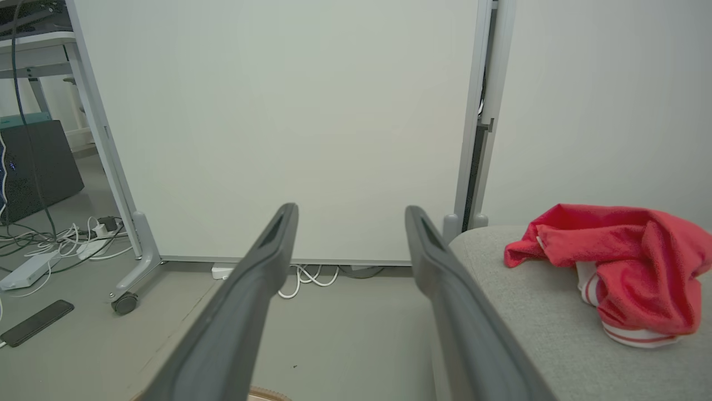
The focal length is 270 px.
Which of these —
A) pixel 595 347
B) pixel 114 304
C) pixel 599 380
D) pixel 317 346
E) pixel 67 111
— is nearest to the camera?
pixel 599 380

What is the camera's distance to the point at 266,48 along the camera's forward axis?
0.628 meters

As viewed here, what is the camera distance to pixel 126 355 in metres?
0.645

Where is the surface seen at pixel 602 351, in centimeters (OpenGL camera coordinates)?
(23.2, -14.0, -23.8)

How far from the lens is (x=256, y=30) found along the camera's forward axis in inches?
24.19

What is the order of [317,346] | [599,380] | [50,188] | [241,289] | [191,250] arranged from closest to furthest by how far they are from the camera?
[241,289]
[599,380]
[317,346]
[191,250]
[50,188]

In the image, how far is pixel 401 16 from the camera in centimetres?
58.3

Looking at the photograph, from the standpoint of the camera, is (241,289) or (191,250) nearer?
(241,289)

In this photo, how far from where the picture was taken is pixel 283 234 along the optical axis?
90mm

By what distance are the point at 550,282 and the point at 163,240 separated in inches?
40.19

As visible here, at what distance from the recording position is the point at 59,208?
153.2 centimetres

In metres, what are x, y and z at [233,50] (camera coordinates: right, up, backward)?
(-0.281, 0.353, -0.635)

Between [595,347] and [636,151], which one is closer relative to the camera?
[595,347]

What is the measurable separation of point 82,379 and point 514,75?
1.212 metres

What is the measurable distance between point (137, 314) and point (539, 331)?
97.5 cm

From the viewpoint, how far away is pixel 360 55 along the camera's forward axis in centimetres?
61.9

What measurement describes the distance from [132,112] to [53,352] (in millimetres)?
656

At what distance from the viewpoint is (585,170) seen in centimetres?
67.6

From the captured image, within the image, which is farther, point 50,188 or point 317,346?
point 50,188

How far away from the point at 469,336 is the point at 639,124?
35.21 inches

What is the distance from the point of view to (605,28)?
54.8 centimetres

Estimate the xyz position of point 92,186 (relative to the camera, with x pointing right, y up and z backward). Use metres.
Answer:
(-1.822, 0.093, -1.843)

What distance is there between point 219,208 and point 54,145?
1.636 m
